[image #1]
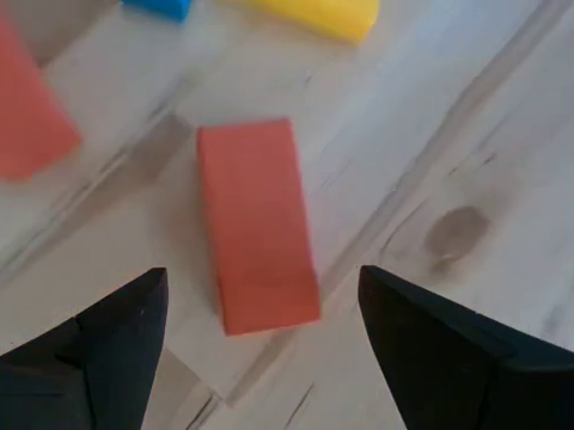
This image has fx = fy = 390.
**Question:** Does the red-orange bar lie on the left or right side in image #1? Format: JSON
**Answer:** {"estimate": "left"}

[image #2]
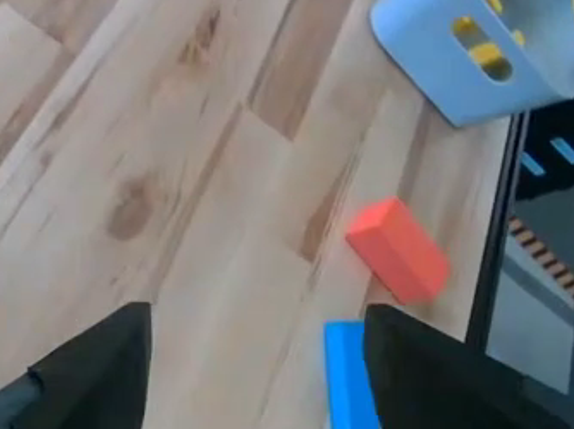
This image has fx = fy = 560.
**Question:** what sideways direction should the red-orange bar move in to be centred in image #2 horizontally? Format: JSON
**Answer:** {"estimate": "left"}

